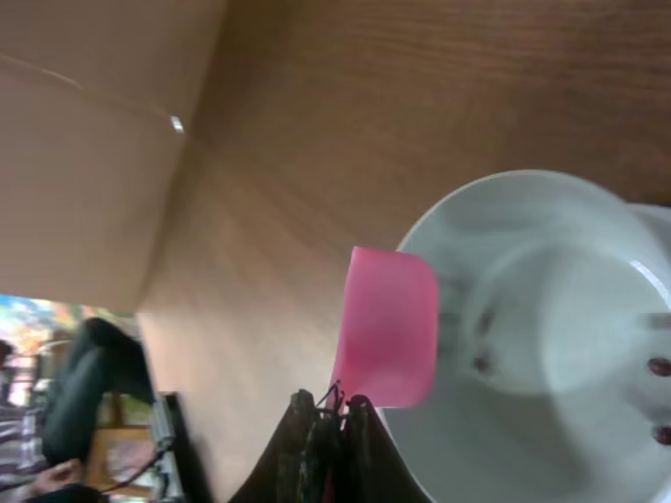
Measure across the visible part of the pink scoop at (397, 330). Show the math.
Real size ≈ 2.3 cm
Edges: (343, 322), (437, 336)
Size in the image = √((437 − 343)² + (336 − 322)²) = 95 px
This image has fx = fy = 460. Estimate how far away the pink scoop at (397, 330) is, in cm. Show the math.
Depth = focal length × real size ÷ size in the image = 460 × 2.3 ÷ 95 = 11.1 cm
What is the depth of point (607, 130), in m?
0.220
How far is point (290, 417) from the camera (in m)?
0.080
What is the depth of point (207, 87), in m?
0.808
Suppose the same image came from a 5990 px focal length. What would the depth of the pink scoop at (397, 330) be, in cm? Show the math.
Depth = focal length × real size ÷ size in the image = 5990 × 2.3 ÷ 95 = 145.0 cm
